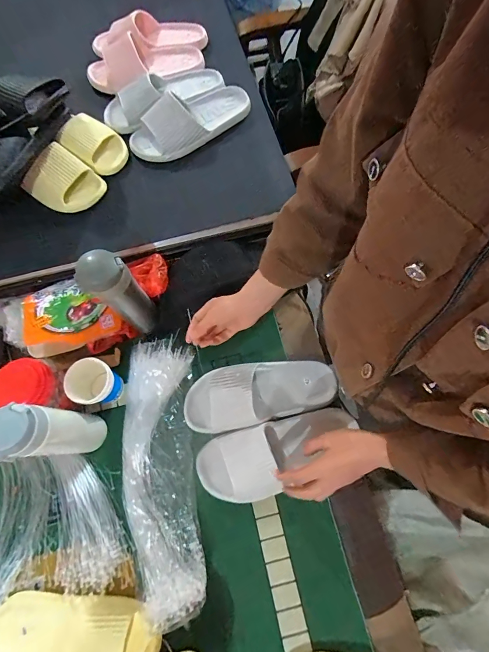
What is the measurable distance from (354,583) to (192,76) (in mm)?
1027

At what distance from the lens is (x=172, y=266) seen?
2.153 ft

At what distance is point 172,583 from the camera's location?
506 millimetres

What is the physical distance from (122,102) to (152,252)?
0.360 m

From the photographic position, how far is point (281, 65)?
105.2cm

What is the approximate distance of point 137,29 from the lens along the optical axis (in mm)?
722

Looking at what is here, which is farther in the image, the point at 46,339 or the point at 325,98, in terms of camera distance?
the point at 325,98

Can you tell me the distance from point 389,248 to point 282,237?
18.4 cm

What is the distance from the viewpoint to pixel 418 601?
531mm

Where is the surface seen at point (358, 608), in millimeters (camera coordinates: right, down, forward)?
(172, 425, 533)

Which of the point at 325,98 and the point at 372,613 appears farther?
the point at 325,98

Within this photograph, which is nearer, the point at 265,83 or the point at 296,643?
the point at 296,643

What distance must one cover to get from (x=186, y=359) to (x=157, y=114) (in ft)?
1.652

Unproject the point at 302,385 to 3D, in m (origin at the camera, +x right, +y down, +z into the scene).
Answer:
(0.106, 0.107, 0.628)

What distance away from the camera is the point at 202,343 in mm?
583

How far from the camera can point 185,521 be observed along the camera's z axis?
56.2cm

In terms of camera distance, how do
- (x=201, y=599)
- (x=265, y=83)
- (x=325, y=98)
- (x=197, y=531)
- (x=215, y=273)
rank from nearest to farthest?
(x=201, y=599), (x=197, y=531), (x=215, y=273), (x=325, y=98), (x=265, y=83)

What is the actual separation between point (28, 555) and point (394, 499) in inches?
28.86

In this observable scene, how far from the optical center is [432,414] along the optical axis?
31.8 centimetres

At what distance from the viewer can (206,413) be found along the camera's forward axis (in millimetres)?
609

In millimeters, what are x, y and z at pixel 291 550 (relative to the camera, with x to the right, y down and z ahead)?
(74, 359, 561)

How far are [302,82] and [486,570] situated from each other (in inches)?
49.96

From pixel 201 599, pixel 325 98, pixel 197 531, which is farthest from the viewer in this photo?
pixel 325 98
